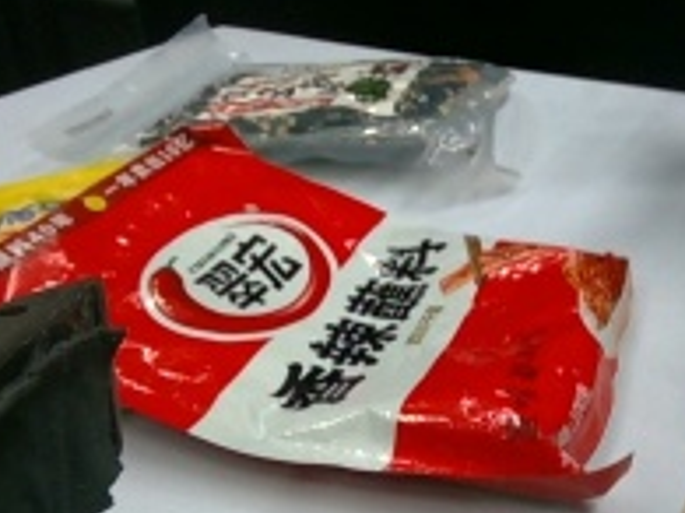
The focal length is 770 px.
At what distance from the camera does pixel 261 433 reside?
0.732ft

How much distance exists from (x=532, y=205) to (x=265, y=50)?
32.6cm

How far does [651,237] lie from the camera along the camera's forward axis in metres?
0.331

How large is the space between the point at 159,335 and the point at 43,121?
0.295 metres

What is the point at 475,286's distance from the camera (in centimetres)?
27.7

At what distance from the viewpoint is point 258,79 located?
48.0 centimetres

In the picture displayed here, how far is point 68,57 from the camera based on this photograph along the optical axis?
2.480 metres

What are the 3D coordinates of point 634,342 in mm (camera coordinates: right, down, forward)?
(107, 31, 269)

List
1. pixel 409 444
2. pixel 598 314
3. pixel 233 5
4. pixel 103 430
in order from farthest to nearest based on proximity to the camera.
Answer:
1. pixel 233 5
2. pixel 598 314
3. pixel 409 444
4. pixel 103 430

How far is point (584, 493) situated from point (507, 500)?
2.4cm

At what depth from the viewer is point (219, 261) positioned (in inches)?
11.58

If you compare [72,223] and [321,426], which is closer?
[321,426]

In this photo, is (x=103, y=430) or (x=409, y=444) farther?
(x=409, y=444)

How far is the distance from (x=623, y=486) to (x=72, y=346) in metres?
0.180

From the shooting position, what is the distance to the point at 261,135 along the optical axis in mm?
398

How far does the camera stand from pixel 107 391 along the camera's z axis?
8.9 cm

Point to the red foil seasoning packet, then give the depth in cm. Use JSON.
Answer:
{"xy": [342, 328], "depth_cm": 26.8}

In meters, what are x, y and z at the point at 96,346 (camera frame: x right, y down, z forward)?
(-0.027, 0.010, 0.087)
